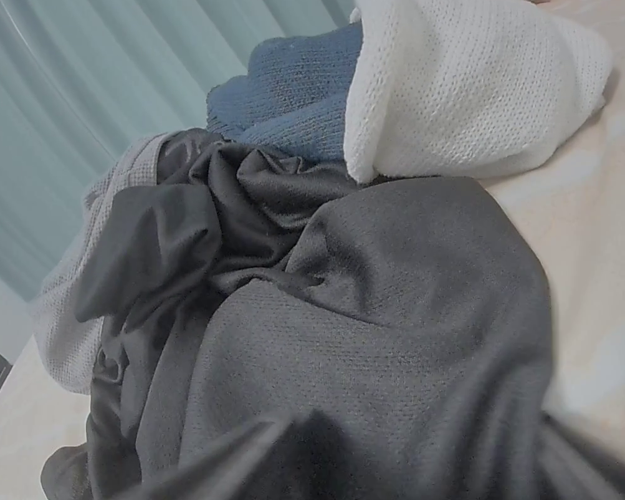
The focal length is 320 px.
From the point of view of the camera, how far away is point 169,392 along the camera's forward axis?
13.3 cm

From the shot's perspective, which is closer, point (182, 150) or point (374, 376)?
point (374, 376)

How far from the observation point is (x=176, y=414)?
12.8cm

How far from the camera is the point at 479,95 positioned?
0.106 metres

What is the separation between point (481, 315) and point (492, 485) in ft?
0.149

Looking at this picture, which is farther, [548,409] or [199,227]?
[199,227]

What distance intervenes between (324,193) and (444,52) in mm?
80

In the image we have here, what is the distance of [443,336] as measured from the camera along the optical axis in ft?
0.272

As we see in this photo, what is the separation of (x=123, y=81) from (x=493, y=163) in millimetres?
1660

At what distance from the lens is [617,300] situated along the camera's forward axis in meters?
0.062

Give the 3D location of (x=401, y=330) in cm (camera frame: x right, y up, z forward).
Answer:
(2.6, -2.4, 9.2)

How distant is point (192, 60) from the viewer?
4.078ft

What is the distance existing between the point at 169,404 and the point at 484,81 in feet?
0.607

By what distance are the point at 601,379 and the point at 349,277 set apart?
0.290 ft

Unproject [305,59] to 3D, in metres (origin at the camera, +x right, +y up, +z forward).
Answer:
(-0.007, 0.103, 0.162)

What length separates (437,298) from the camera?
0.307 feet

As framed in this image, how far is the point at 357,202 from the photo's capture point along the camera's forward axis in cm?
12.9

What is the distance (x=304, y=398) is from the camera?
9.3 cm

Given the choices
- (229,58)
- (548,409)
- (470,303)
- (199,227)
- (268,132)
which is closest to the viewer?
(548,409)

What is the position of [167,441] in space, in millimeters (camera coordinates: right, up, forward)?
(-64, -79, 123)

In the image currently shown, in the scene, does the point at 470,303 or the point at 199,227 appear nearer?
the point at 470,303

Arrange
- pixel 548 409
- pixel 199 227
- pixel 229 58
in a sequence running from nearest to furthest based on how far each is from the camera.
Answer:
pixel 548 409, pixel 199 227, pixel 229 58

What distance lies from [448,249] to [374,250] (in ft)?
0.087
